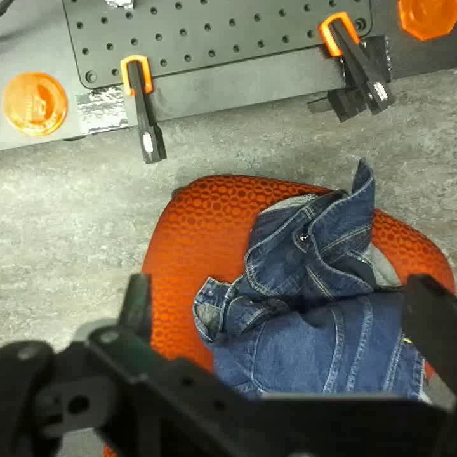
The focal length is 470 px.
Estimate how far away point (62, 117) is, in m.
0.493
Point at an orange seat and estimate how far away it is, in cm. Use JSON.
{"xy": [198, 243], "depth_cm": 70.6}
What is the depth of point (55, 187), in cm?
124.8
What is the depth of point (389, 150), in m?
1.273
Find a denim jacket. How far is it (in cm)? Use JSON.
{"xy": [298, 325], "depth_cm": 57.4}
